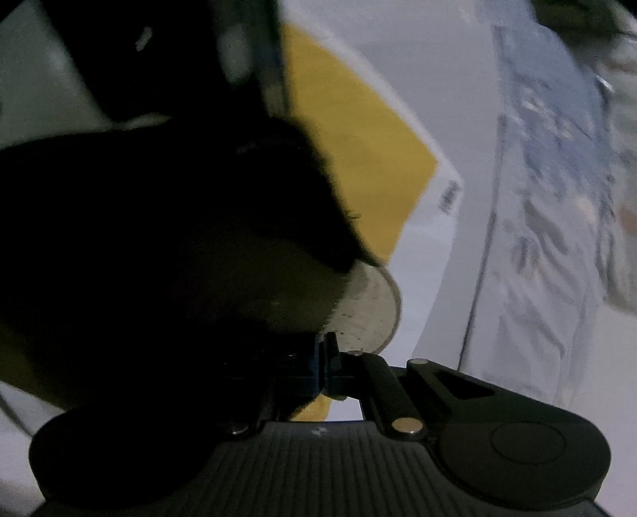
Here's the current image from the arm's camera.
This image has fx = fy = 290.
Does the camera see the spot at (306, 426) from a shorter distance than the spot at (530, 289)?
Yes
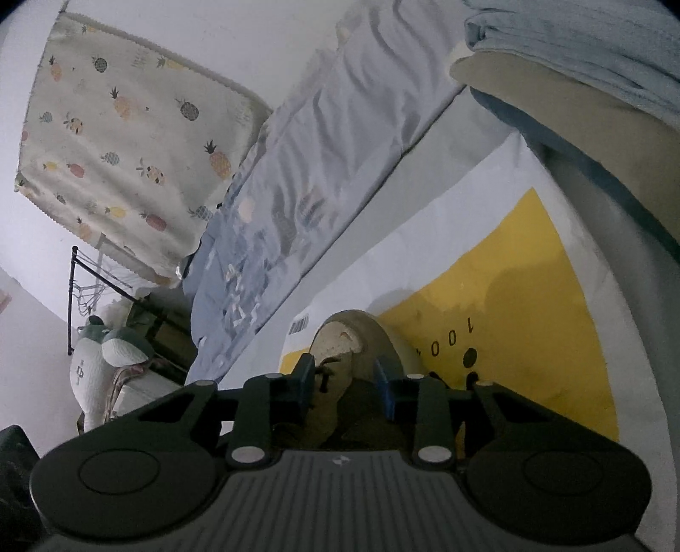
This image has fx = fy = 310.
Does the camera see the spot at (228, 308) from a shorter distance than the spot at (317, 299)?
No
